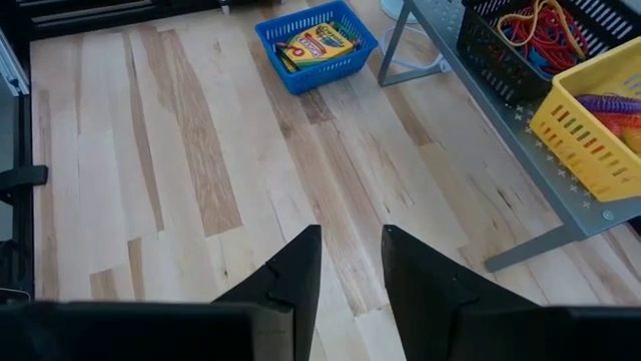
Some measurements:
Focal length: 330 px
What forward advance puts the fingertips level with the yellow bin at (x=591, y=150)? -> 0.157 m.
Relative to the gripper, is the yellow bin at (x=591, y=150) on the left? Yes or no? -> No.
